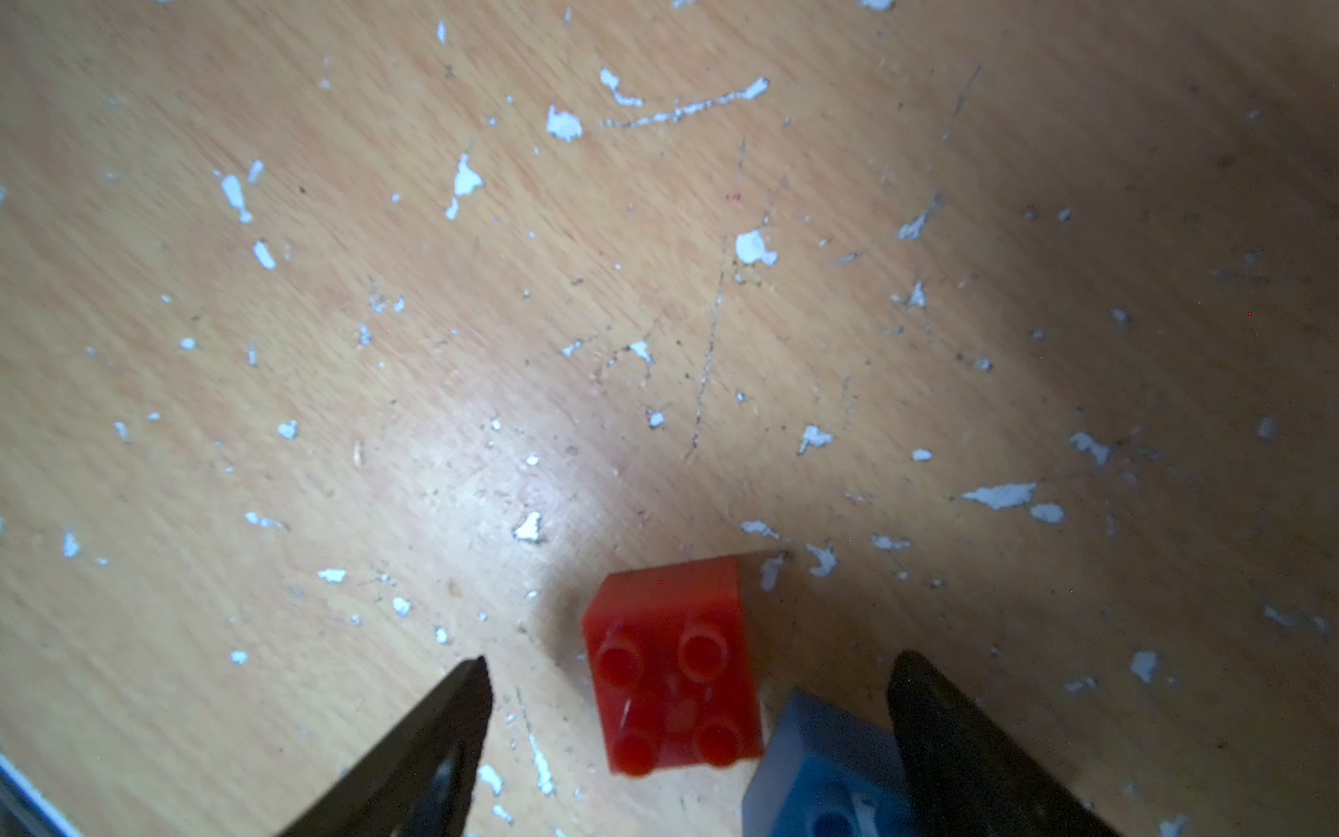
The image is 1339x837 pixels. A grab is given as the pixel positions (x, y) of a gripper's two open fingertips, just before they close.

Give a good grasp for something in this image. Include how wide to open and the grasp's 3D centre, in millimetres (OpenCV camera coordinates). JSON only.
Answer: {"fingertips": [[563, 662], [802, 628]], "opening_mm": 54, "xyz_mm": [0, 48, 104]}

